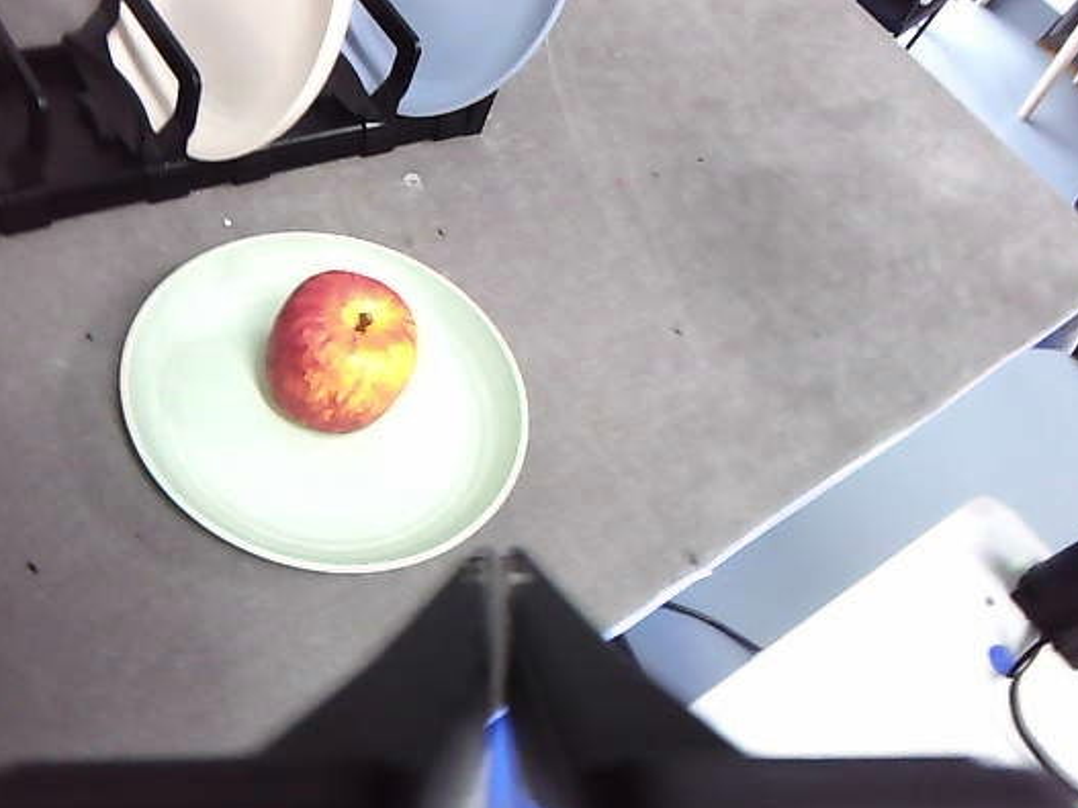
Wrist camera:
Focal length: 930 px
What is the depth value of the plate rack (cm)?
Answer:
48.5 centimeters.
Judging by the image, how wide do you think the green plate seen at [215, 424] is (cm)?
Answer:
20.1 centimeters.
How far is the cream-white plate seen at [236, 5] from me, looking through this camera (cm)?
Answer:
51.4 centimeters.
